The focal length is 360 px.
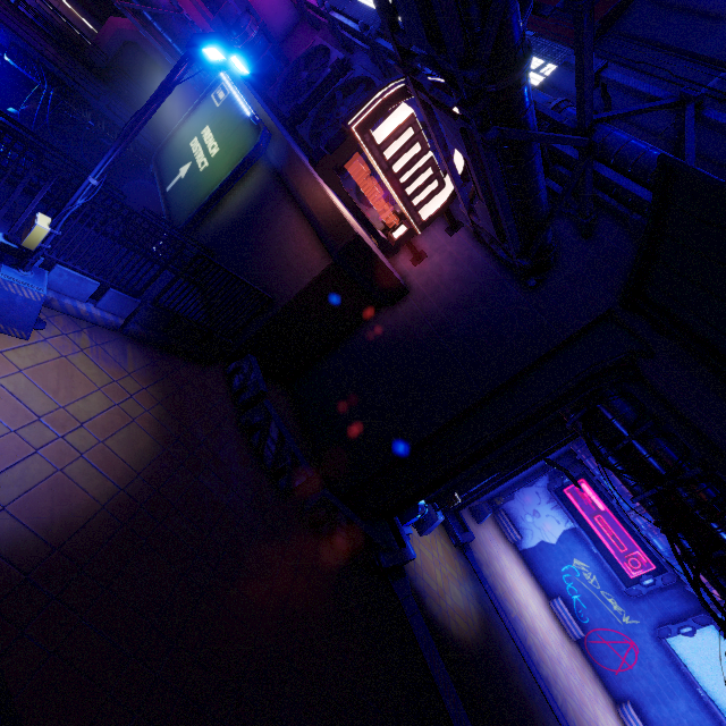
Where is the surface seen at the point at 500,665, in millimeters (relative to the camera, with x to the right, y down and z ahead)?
(5007, 10983, 13188)

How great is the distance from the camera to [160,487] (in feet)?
22.9

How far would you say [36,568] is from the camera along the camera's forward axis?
4.80 metres

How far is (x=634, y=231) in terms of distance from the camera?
8.69 meters

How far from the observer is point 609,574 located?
23406 mm

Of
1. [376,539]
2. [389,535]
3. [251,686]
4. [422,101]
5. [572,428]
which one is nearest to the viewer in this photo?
[251,686]

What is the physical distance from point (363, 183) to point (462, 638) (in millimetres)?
16996

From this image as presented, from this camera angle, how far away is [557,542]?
83.0ft

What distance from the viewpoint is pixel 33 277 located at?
6398mm

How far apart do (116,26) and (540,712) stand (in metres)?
36.6

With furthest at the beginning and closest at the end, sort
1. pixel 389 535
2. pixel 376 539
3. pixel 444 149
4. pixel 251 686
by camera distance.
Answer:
pixel 389 535
pixel 376 539
pixel 444 149
pixel 251 686

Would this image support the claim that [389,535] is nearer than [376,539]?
No

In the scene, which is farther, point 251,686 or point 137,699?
point 251,686

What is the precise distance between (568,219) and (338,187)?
260 inches

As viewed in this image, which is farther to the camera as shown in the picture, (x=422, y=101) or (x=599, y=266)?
(x=599, y=266)

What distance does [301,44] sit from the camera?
72.9 ft

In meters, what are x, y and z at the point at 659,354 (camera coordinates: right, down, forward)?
(7.01, -0.20, 8.58)

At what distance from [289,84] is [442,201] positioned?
15796 millimetres

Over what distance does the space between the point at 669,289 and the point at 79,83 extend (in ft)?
83.3

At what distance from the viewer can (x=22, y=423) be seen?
577 centimetres

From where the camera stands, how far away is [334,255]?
1018 cm

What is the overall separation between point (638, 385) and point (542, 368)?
344 centimetres

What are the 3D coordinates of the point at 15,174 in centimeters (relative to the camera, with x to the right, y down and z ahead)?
(-878, -477, 917)
